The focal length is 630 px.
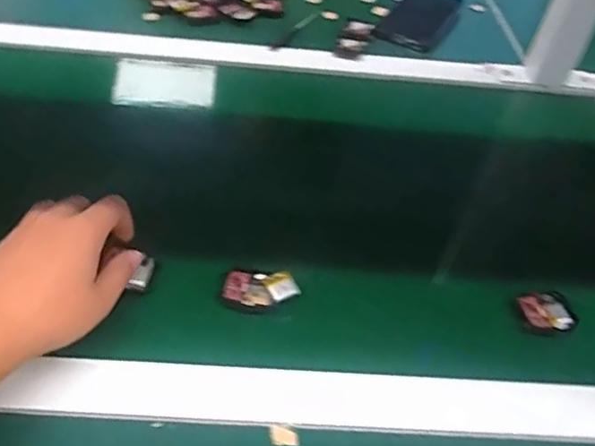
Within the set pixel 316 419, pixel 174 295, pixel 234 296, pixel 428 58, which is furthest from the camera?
pixel 428 58

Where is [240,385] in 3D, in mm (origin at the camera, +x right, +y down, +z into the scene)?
(-39, 111, 430)

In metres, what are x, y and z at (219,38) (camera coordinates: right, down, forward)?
(-0.094, -0.222, 0.747)

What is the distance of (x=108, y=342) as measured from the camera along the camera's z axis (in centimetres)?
53.3

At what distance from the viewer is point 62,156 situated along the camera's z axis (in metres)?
0.651

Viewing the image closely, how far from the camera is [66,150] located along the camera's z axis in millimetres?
652

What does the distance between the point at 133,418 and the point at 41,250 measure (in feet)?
0.401

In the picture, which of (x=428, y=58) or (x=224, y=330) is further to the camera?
(x=428, y=58)

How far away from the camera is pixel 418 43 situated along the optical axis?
0.814 meters

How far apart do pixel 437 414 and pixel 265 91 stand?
18.05 inches

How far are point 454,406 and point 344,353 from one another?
13.6 centimetres

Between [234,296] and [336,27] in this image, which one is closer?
[234,296]

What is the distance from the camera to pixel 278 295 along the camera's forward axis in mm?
472

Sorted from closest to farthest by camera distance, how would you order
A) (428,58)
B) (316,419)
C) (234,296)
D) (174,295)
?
(316,419) < (234,296) < (174,295) < (428,58)

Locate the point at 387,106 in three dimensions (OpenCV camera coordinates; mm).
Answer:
(111, -145, 786)

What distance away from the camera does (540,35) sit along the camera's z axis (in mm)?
750

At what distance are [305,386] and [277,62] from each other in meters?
0.434

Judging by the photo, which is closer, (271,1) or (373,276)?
(373,276)

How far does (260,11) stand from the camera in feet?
2.632

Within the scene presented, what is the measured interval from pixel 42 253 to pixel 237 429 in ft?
0.549

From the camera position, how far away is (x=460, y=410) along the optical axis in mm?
432

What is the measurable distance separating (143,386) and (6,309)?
0.344ft

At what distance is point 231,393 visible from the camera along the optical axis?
0.424 metres
